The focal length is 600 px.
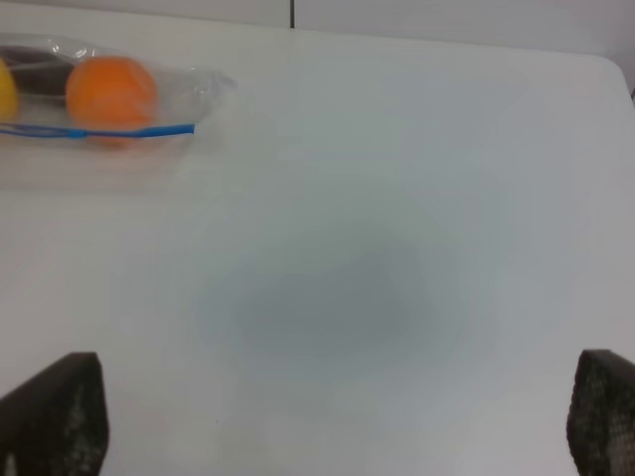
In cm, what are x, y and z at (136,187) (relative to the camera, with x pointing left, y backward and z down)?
(15.6, -51.8, -4.4)

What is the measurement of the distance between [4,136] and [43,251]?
0.146m

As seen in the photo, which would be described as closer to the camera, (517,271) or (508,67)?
(517,271)

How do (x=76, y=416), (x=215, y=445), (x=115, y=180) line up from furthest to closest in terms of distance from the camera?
(x=115, y=180) > (x=215, y=445) > (x=76, y=416)

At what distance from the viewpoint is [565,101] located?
62.9 centimetres

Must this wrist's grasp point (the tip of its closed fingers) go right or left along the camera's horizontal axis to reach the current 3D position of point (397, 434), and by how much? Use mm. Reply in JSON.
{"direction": "right", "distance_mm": 47}

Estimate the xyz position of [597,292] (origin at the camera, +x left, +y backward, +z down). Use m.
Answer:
(-0.216, -0.473, 0.041)

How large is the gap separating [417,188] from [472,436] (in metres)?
0.224

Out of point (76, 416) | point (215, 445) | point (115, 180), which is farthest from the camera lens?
point (115, 180)

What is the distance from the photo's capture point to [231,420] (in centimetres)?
39.1

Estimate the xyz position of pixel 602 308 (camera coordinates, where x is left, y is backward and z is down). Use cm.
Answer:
(-21.5, -46.3, 5.3)

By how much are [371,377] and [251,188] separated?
0.200 meters

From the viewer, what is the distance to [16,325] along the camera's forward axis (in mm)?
426

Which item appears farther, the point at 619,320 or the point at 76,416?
the point at 619,320

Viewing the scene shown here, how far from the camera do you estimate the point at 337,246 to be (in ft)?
1.602

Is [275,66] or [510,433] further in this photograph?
[275,66]

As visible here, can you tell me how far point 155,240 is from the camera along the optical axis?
0.482 meters

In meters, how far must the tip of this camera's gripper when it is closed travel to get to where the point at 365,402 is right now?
0.296

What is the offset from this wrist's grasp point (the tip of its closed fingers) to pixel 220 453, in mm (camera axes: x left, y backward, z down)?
(64, -257, 103)

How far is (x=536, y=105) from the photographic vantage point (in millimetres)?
622

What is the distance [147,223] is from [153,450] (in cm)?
18.9

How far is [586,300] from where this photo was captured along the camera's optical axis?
467 mm

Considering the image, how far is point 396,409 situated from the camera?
1.318ft

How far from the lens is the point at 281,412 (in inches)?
15.61

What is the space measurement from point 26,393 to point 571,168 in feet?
1.805

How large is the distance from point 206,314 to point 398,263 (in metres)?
0.154

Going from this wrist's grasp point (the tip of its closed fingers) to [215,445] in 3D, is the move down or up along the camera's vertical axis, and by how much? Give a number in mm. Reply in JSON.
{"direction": "down", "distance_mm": 99}
